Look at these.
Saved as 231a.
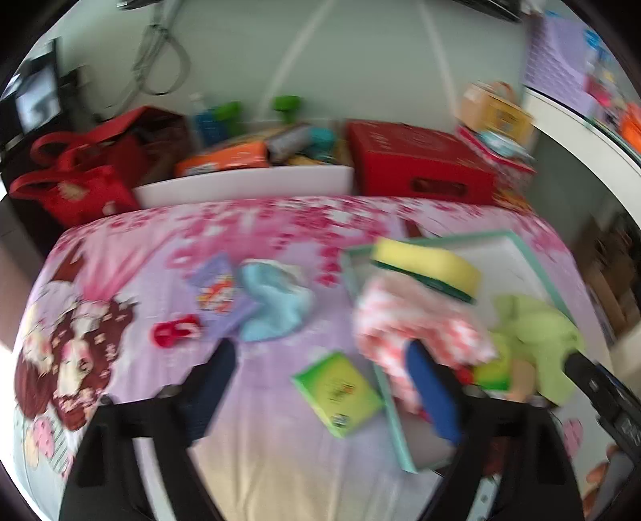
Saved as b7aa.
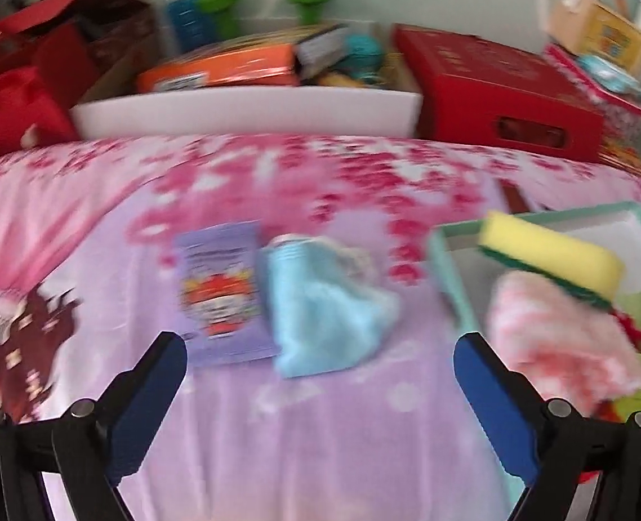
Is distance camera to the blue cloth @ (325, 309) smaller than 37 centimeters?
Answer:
yes
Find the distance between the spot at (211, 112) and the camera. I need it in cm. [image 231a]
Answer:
47.3
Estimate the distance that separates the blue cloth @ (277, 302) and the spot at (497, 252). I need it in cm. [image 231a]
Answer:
33.0
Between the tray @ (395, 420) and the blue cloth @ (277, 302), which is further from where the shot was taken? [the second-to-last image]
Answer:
blue cloth
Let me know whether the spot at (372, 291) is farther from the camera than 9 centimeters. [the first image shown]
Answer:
yes
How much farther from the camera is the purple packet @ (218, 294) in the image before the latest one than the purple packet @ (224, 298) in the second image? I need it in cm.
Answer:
3.4
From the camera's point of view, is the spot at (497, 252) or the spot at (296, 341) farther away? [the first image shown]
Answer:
spot at (497, 252)
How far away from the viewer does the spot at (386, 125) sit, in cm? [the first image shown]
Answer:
53.6
